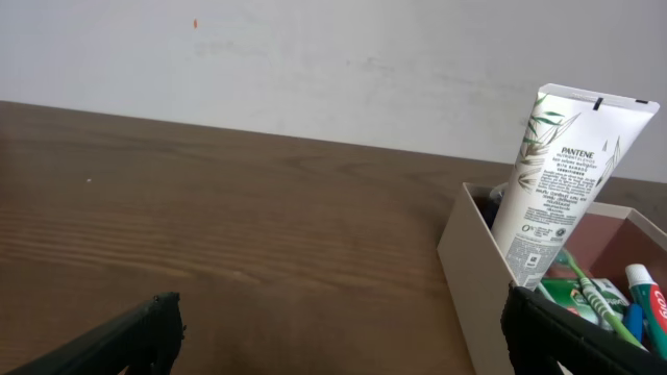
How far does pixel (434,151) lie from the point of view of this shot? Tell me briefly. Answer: Maybe 25.2 inches.
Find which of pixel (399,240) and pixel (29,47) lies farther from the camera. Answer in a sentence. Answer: Pixel (29,47) is the more distant one.
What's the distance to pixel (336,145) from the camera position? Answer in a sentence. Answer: I'd say 24.1 inches.
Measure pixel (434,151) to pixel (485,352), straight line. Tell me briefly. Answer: Roughly 17.1 inches in a straight line.
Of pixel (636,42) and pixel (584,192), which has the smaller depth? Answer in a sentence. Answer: Pixel (584,192) is nearer.
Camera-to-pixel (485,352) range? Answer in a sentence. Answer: I'd say 10.1 inches.
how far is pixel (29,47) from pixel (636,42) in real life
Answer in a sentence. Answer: I get 38.2 inches.
